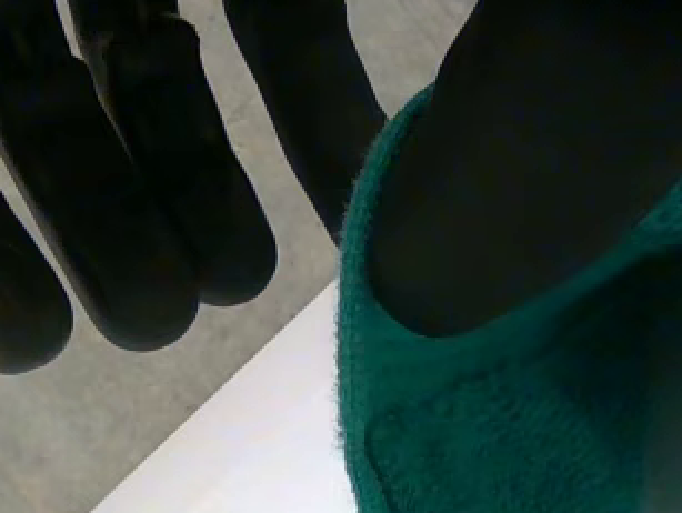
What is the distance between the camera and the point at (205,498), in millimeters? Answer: 502 mm
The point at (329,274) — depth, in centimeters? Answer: 68.3 cm
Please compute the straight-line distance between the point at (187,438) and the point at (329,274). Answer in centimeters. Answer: 16.8 cm
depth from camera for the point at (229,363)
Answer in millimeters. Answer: 670 mm
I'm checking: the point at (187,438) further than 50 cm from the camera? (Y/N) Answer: Y
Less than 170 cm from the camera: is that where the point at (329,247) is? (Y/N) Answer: Y
